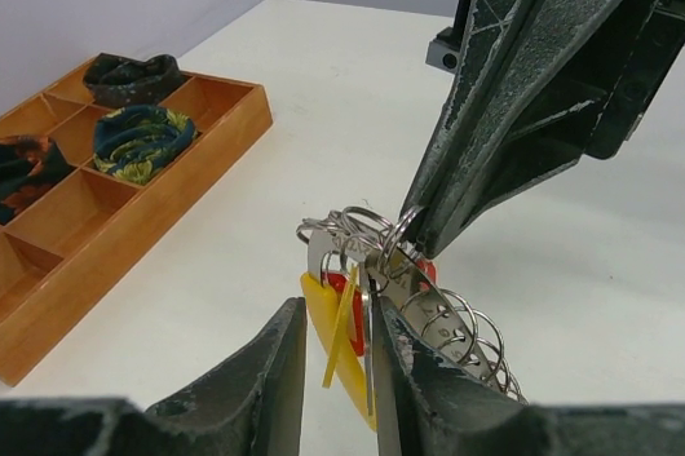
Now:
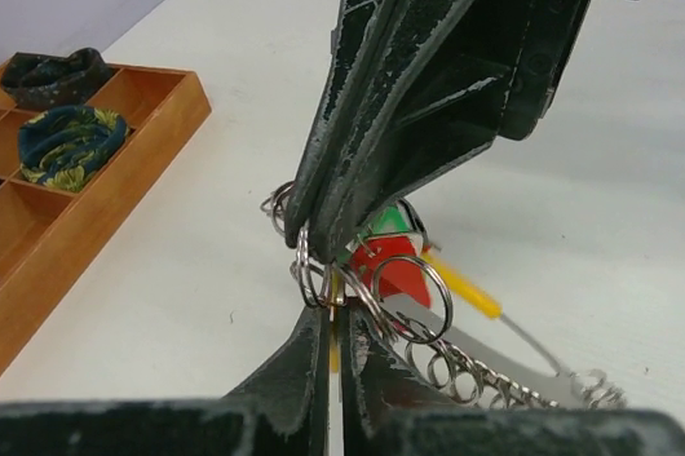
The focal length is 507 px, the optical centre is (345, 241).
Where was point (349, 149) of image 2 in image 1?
moved
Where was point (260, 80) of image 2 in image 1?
[321, 100]
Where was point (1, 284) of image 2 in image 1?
[66, 262]
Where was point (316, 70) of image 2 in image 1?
[377, 94]
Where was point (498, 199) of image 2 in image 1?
[547, 234]
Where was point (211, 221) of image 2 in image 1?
[264, 226]
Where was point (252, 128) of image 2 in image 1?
[310, 143]
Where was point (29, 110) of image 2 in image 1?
[105, 106]
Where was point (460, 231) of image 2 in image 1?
[507, 261]
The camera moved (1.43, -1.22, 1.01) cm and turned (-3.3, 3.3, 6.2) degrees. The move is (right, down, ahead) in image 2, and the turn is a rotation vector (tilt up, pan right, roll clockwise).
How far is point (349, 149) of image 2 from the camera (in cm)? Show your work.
In image 1: it moved, so can't triangulate
Depth by eye ≈ 11.6 cm
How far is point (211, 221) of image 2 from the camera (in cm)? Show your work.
In image 1: (264, 226)
Lens distortion: small
Without the rotation = (264, 226) rotated by (3.3, -3.3, -6.2) degrees = (231, 207)
Parallax in x = 231 - 211 = 20 px
Pixels from centre = 231 - 345 = -114 px
Depth = (focal length · move right - pixels from centre · move ahead) / parallax = (507 · 1.43 - (-114) · 1.01) / 20 = (725.01 - (-115.14)) / 20 = 840.15 / 20 = 42.0 cm
